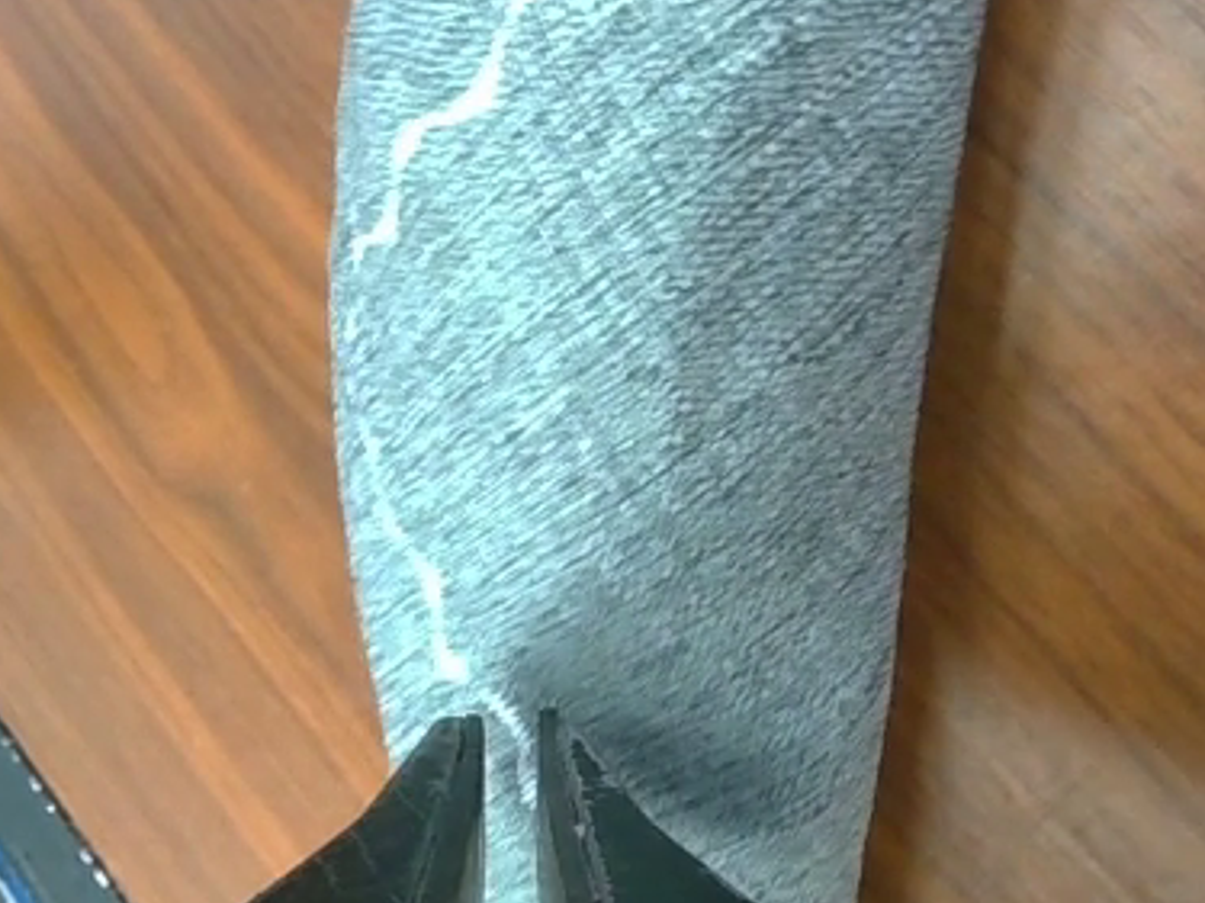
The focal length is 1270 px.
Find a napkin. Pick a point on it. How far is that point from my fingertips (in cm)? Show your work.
Where the fingertips would meet: at (505, 741), depth: about 14.9 cm
Napkin: at (702, 281), depth: about 11.8 cm
Forward = object depth - fingertip depth = 11.8 - 14.9 = -3.1 cm
Right of the fingertips: about 1.9 cm
Down from the fingertips: about -4.7 cm
Total distance = sqrt(forward^2 + right^2 + down^2) = sqrt((-3.1)^2 + 1.9^2 + (-4.7)^2) = 5.9 cm
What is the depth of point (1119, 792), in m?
0.149
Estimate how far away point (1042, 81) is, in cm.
12.5
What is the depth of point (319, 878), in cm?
9.4
